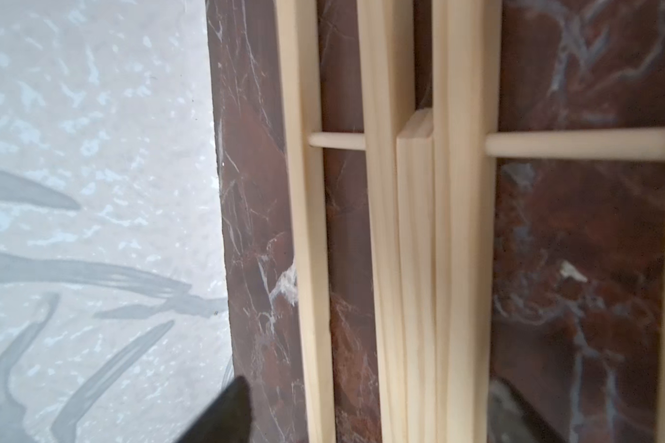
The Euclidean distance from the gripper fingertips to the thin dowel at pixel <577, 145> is 8.4 centimetres.
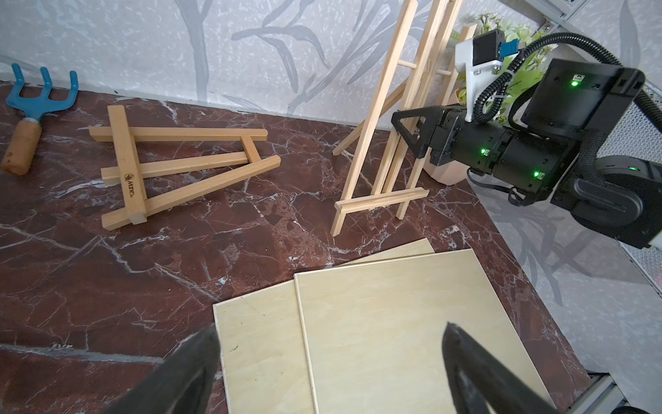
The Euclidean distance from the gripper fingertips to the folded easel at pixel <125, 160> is 38.8 centimetres.
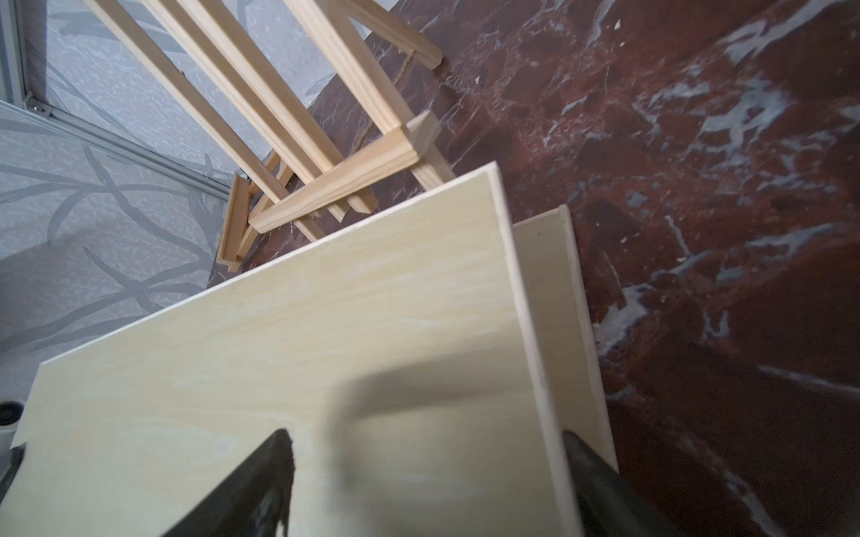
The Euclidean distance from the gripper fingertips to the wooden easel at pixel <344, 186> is 12.4 centimetres.
